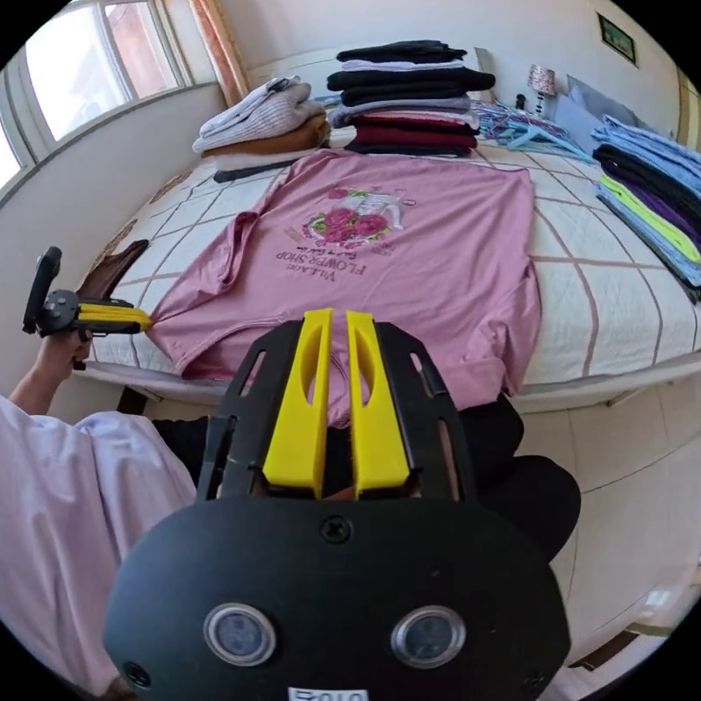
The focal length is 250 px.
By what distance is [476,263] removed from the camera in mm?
284

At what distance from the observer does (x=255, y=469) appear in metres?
0.061

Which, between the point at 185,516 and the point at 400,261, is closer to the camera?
the point at 185,516

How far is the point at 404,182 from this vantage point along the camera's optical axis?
0.410 meters

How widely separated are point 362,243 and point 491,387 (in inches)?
9.70

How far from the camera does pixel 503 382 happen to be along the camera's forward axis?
26.8 centimetres

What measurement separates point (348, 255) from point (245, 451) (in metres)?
0.298

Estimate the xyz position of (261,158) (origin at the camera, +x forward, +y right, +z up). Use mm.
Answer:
(555, -252, 553)

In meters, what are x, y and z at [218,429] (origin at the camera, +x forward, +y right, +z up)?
(0.069, -0.041, -0.025)

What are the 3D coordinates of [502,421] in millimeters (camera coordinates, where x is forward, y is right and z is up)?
(243, 171, -80)

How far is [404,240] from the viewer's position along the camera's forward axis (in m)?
0.319

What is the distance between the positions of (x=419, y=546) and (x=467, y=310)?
266 mm

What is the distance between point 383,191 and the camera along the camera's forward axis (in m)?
0.397

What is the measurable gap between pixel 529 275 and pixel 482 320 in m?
0.094

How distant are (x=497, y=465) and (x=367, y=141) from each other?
73.3 centimetres

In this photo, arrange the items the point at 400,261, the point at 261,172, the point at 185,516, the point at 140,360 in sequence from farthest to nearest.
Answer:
the point at 261,172 > the point at 140,360 > the point at 400,261 > the point at 185,516

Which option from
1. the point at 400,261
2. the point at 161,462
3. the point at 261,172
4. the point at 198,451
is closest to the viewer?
the point at 161,462

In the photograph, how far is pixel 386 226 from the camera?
33.9cm

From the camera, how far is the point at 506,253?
11.00 inches

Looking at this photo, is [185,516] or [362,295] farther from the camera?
[362,295]

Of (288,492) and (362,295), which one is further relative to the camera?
(362,295)

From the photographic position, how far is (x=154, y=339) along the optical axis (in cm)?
33.7

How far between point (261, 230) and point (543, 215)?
517 mm
